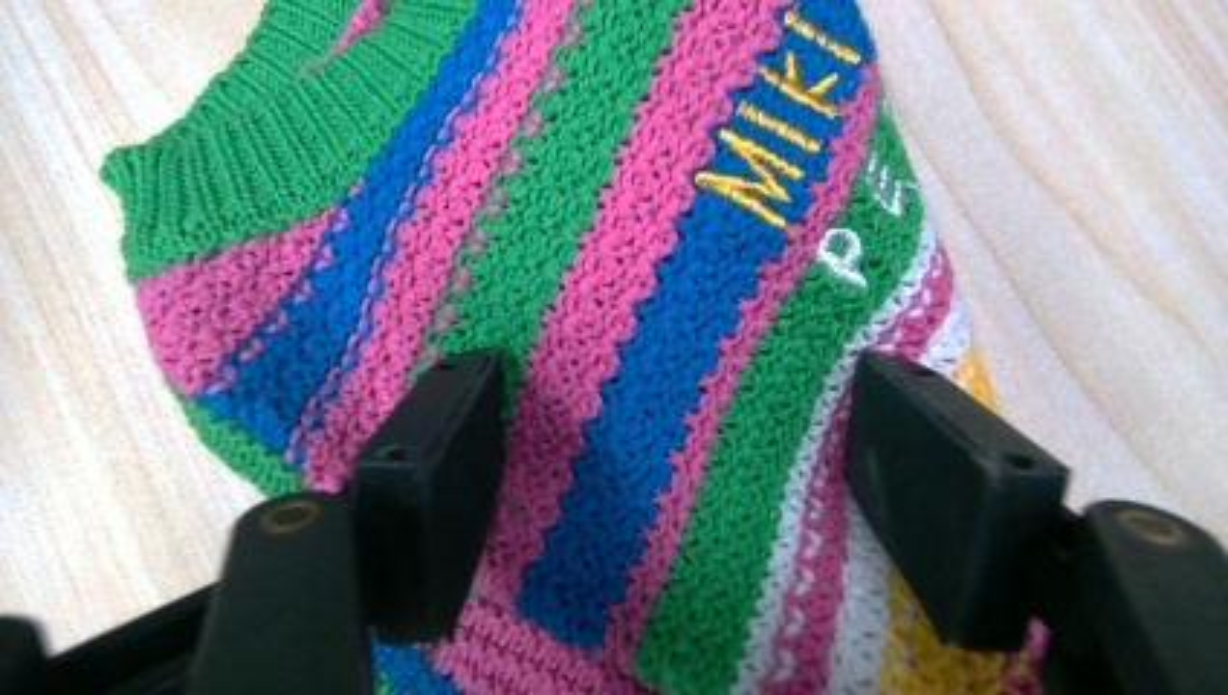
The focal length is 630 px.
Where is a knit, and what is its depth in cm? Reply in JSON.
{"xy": [586, 183], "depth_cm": 8.8}
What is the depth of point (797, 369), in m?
0.09
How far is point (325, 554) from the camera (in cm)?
5.7
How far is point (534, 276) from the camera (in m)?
0.09
